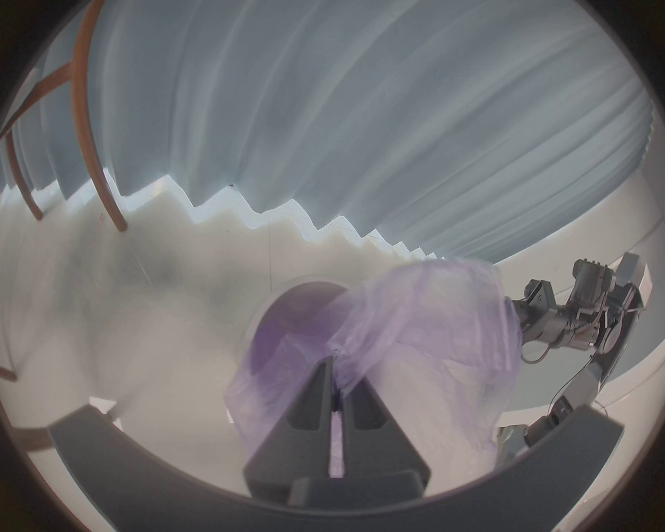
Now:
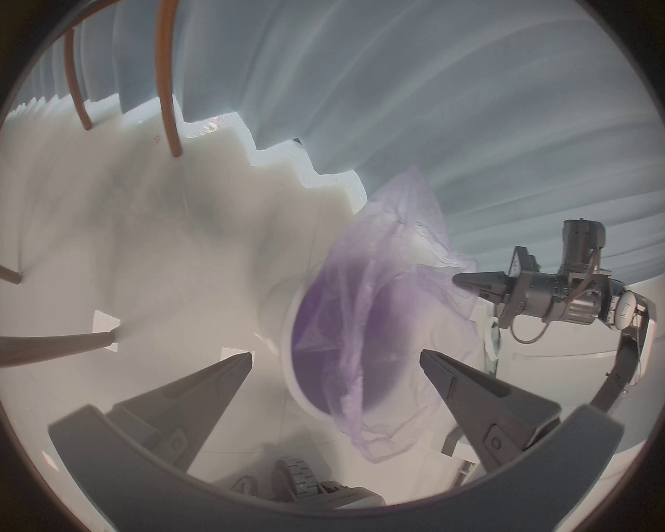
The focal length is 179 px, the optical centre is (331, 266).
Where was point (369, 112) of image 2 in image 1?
[284, 145]
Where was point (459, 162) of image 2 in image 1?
[381, 163]
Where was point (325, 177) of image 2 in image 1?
[267, 214]
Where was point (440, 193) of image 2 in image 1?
[379, 194]
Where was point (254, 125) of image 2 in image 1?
[187, 183]
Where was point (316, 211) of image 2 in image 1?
[266, 247]
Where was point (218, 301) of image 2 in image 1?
[196, 358]
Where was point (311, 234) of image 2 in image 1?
[266, 270]
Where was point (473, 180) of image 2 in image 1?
[405, 173]
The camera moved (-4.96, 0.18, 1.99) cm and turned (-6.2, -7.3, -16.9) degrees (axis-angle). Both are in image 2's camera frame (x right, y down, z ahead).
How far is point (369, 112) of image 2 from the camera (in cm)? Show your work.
Match in image 1: (284, 145)
Lens distortion: too large to triangulate
Estimated depth ~ 27.5 cm
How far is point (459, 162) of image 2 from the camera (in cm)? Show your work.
Match in image 1: (381, 163)
Lens distortion: too large to triangulate
Estimated depth ~ 31.4 cm
